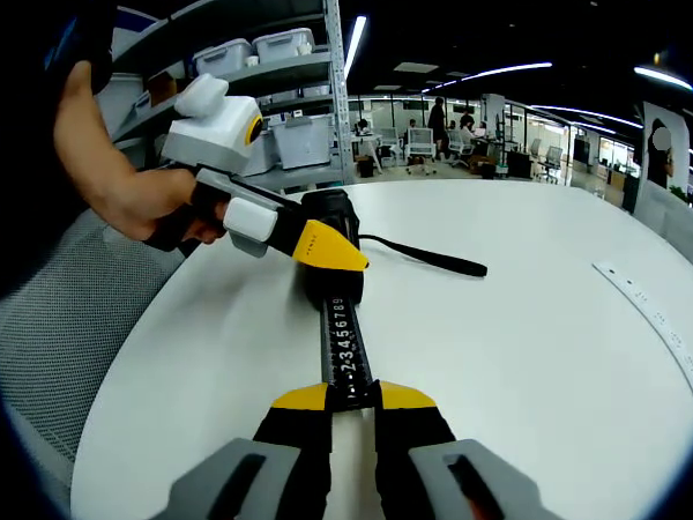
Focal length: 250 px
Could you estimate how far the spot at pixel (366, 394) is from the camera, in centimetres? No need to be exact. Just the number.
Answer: 11
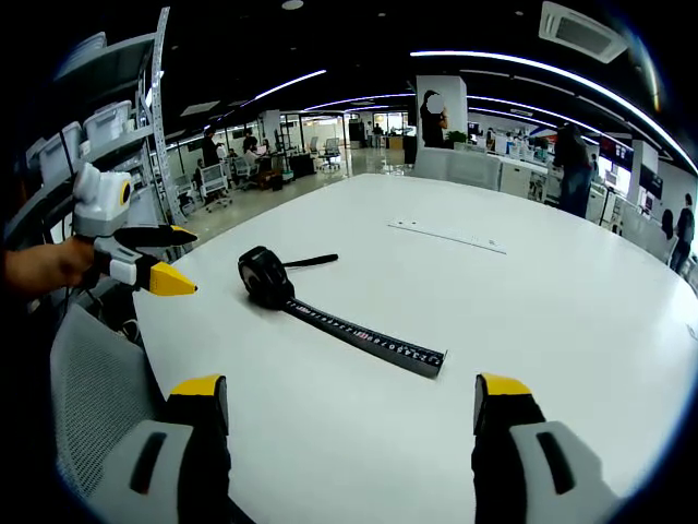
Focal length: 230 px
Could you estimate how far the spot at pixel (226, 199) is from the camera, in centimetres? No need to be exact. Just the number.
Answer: 387
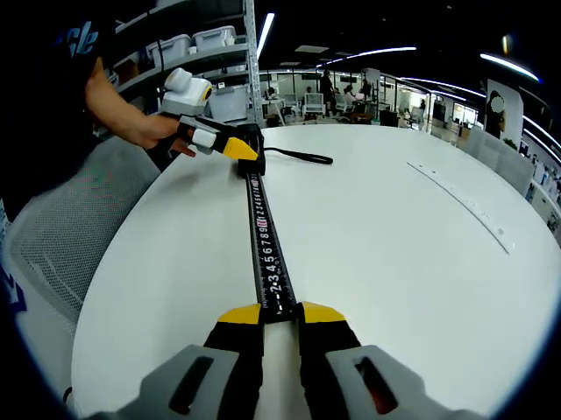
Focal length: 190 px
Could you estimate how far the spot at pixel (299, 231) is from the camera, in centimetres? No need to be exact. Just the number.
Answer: 19
